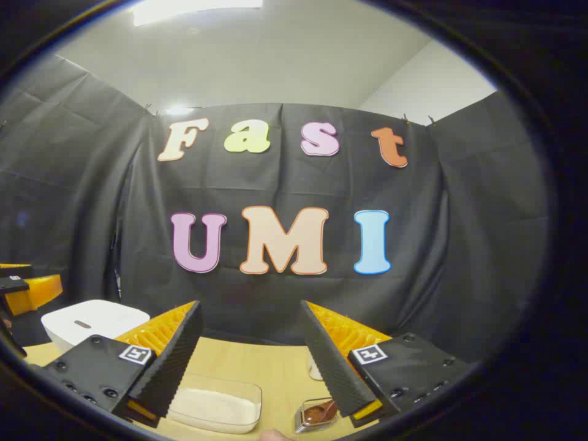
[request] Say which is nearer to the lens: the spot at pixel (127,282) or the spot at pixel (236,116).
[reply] The spot at pixel (127,282)
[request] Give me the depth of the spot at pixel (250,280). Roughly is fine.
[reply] 0.79 metres
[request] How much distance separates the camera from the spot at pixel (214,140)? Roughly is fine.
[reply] 0.92 metres
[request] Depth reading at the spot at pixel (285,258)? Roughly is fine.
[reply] 0.82 metres
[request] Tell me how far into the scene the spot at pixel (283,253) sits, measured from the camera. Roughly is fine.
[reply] 0.82 metres
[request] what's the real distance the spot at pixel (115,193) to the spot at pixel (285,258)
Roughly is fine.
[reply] 0.87 metres
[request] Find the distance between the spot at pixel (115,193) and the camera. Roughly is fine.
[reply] 0.64 metres
